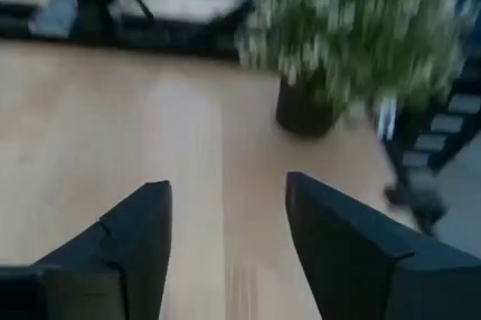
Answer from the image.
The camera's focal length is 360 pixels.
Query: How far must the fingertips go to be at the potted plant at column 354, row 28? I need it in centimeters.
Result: 20.4
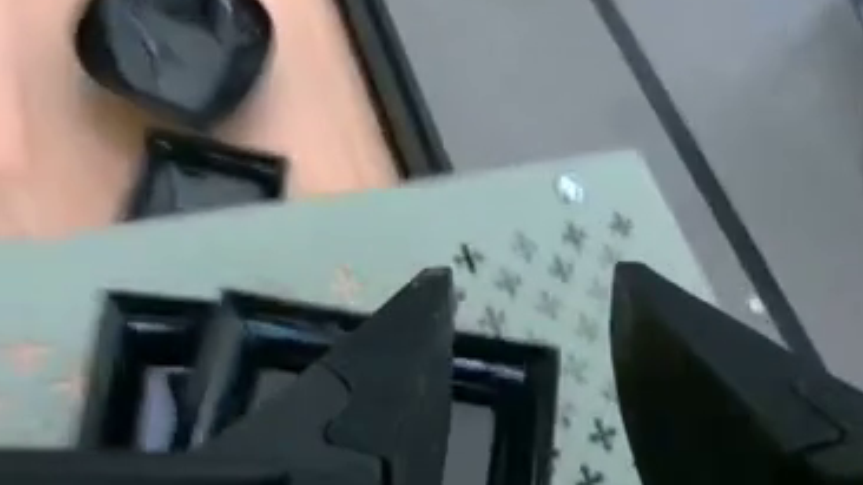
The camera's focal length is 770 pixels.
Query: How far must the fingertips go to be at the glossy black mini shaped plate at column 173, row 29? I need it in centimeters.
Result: 28.9
